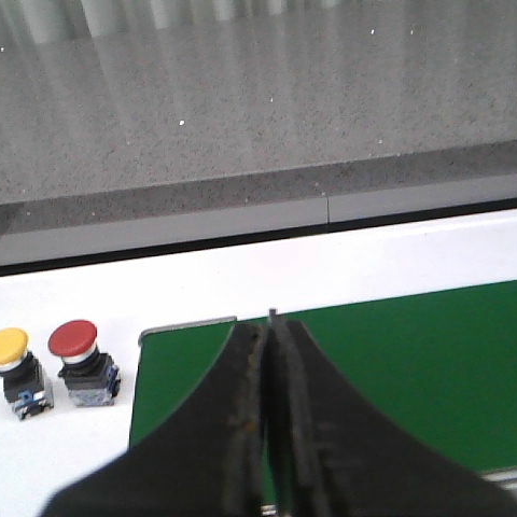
Input: Measure how far the red button at pixel (71, 339) and the yellow button at pixel (3, 347) are from each other. Answer in cm.
Output: I get 5.4 cm.
Input: Hey, how wide's the red button at pixel (71, 339) (cm)?
Output: About 3.8 cm across.
